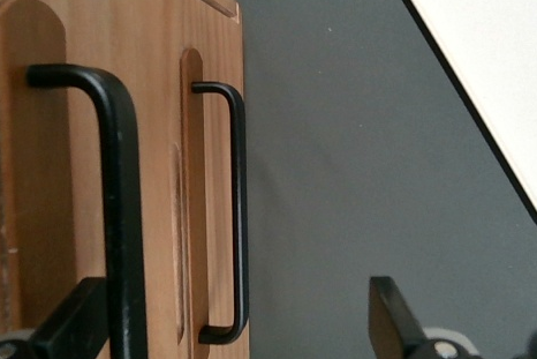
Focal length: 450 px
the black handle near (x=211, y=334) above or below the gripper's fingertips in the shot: below
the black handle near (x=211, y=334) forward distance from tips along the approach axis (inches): 4.8
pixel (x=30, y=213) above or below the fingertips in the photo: above
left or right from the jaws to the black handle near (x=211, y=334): left
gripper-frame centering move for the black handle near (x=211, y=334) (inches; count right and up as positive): -0.9, -3.7
